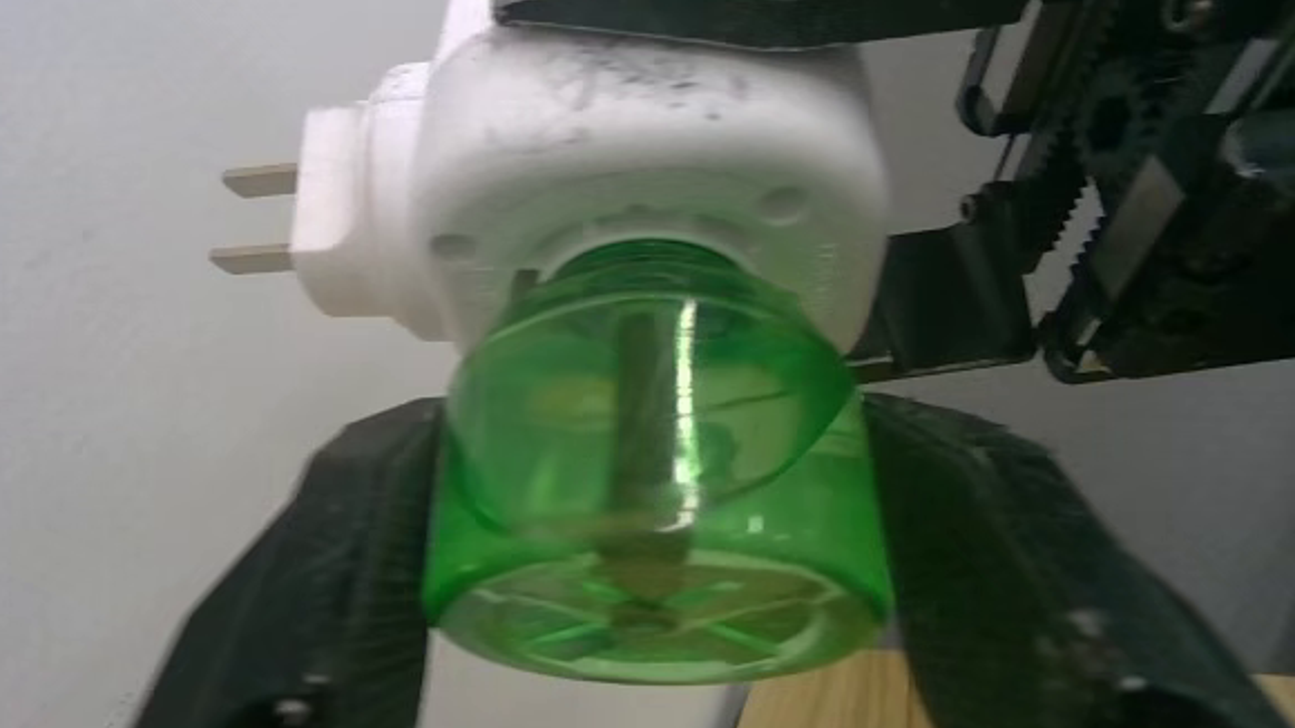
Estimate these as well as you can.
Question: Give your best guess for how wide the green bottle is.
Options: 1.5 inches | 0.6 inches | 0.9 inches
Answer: 1.5 inches

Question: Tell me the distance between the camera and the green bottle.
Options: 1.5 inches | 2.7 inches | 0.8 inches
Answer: 2.7 inches

